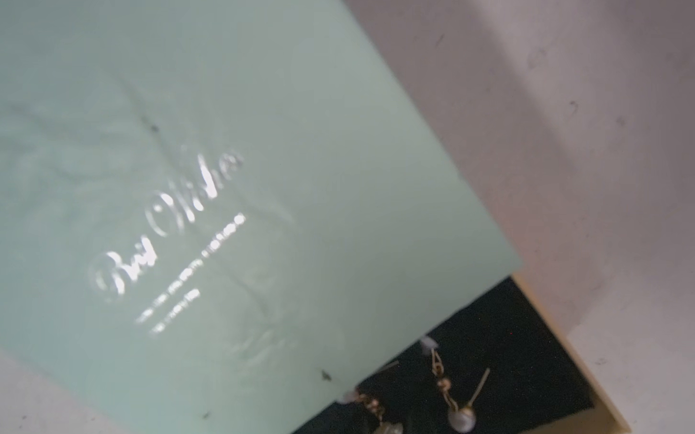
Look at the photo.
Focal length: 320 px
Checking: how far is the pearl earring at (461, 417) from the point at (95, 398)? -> 9.8 centimeters
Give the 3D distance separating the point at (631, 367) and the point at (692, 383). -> 2.7 centimeters
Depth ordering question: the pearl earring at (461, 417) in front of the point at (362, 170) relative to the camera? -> No
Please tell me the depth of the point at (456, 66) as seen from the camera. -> 8.1 centimeters
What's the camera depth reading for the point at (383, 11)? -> 7.8 centimeters
